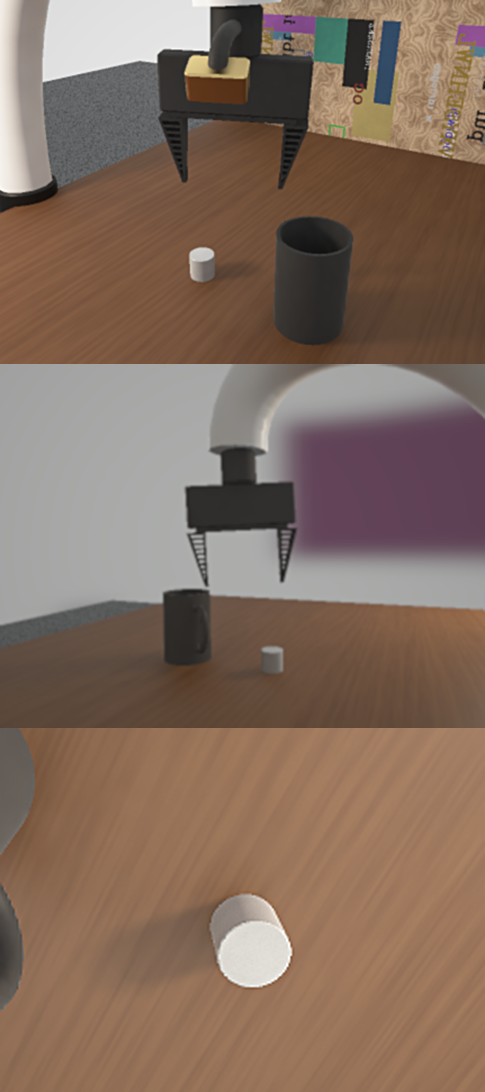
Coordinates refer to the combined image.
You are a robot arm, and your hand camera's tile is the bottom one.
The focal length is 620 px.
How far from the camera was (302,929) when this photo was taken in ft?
0.882

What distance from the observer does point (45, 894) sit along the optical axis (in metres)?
0.246

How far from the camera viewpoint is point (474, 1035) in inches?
11.94

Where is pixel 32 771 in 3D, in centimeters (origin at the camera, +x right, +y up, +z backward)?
(-7.9, 5.2, -22.2)

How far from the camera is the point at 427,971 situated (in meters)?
0.286

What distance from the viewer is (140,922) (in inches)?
10.11

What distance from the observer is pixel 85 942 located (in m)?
0.257

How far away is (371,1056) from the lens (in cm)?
30.0

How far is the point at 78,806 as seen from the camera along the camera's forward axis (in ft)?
0.766

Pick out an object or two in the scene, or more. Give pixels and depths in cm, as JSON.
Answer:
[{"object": "cylinder", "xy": [248, 942], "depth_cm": 23.6}]
